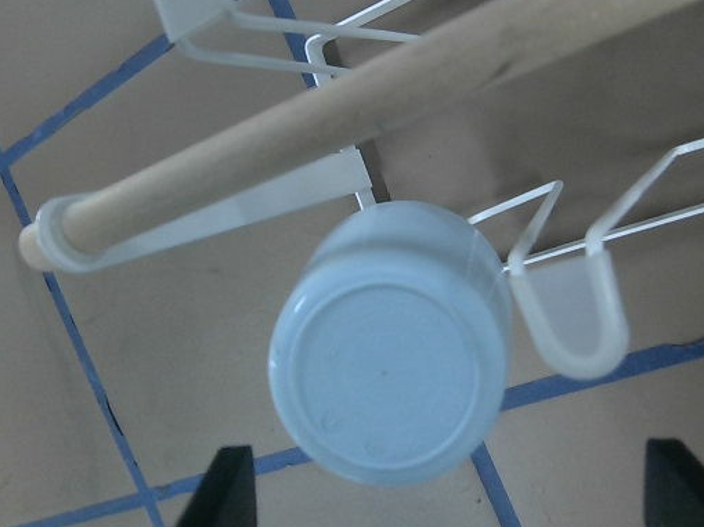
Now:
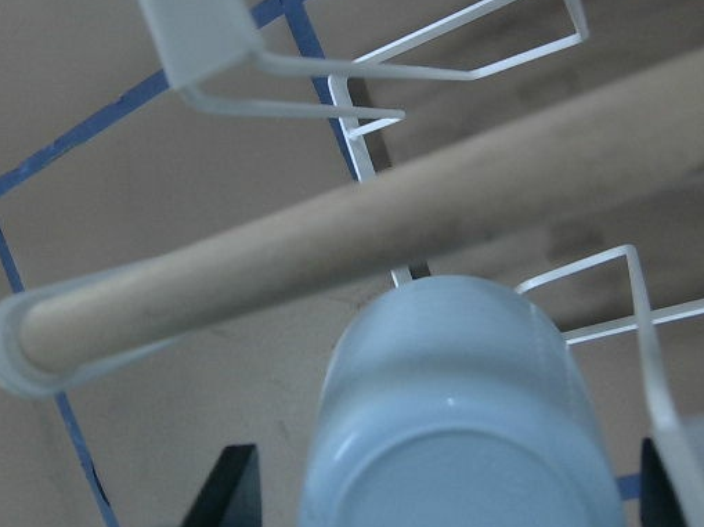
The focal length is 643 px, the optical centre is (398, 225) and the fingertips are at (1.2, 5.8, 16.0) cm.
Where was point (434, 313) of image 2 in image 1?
[382, 219]
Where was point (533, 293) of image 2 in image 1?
[480, 226]
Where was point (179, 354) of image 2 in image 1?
[180, 293]
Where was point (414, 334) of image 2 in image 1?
[364, 231]
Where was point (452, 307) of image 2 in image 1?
[394, 214]
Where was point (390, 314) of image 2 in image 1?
[351, 223]
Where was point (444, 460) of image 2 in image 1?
[373, 308]
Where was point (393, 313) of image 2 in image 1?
[353, 222]
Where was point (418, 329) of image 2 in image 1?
[368, 229]
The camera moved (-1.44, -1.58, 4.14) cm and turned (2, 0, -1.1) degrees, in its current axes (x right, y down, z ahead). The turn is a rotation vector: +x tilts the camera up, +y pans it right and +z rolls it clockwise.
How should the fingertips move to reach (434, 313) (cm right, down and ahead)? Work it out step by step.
Match in image 1: (382, 219)
Lens distortion: small
Corrected for the turn = (382, 219) rotated by (-2, 0, 1.1) degrees = (382, 241)
Disparity in y = 241 − 313 = -72 px
Pixels from centre = 241 − 225 = 16 px
Depth = (focal length × move down − pixels from centre × move ahead) ÷ disparity = (643 × (-1.58) − 16 × 4.14) ÷ (-72) = (-1015.94 − 66.24) ÷ (-72) = -1082.18 ÷ (-72) = 15.0 cm
Right of the camera = (x − centre x) × depth ÷ focal length = (434 − 398) × 15.0 ÷ 643 = 0.8 cm
Down from the camera = (y − centre y) × depth ÷ focal length = (313 − 225) × 15.0 ÷ 643 = 2.1 cm
Offset = (right, down, depth) − fingertips = (0.8, 2.1, 15.0) − (1.2, 5.8, 16.0) = (-0.4, -3.7, -1.0) cm
Is that point where the fingertips would close? no
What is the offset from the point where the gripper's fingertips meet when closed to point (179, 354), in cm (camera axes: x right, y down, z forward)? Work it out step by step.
Match in image 1: (180, 293)
Lens distortion: small
Corrected for the turn = (180, 293) rotated by (-2, 0, 1.1) degrees = (178, 312)
Disparity in y = 312 − 354 = -42 px
Pixels from centre = 312 − 225 = 87 px
Depth = (focal length × move down − pixels from centre × move ahead) ÷ disparity = (643 × (-1.58) − 87 × 4.14) ÷ (-42) = (-1015.94 − 360.18) ÷ (-42) = -1376.12 ÷ (-42) = 32.8 cm
Right of the camera = (x − centre x) × depth ÷ focal length = (179 − 398) × 32.8 ÷ 643 = -11.2 cm
Down from the camera = (y − centre y) × depth ÷ focal length = (354 − 225) × 32.8 ÷ 643 = 6.6 cm
Offset = (right, down, depth) − fingertips = (-11.2, 6.6, 32.8) − (1.2, 5.8, 16.0) = (-12.4, 0.8, 16.8) cm
Is that point where the fingertips would close? no
